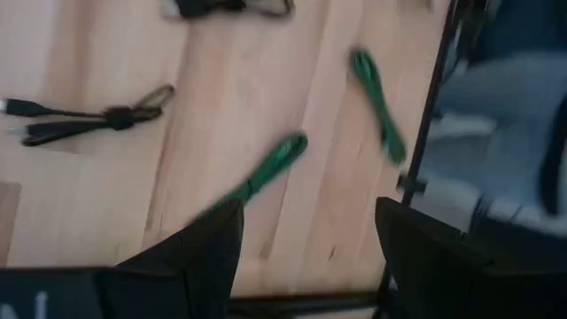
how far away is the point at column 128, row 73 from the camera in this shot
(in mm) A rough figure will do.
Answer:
242
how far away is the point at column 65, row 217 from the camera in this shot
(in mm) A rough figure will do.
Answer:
235
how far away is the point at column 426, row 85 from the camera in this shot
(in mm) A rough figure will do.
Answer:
413
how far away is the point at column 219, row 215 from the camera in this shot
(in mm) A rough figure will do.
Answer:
87
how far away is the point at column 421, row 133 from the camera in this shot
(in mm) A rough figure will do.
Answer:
424
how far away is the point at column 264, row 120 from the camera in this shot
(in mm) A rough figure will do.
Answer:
305
